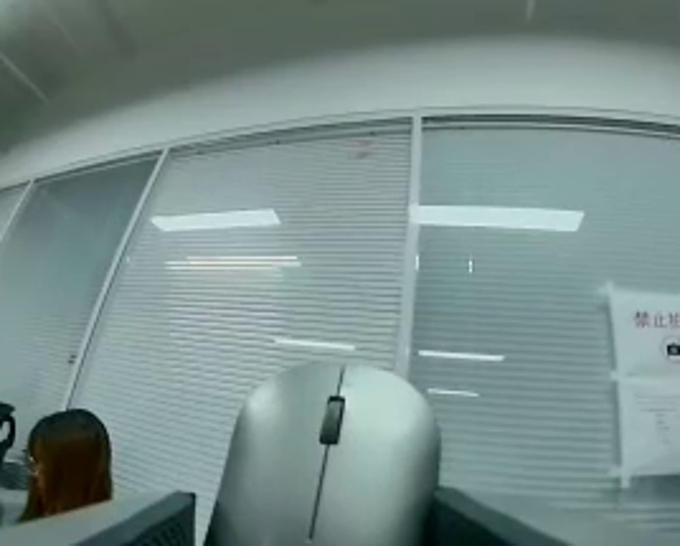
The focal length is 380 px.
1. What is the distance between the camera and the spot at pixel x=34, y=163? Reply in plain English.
Around 73.5in.
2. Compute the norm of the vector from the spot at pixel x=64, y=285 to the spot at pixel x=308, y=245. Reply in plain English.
Around 40.7in, point to point.
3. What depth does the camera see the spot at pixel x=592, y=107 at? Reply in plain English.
44.5in or so.
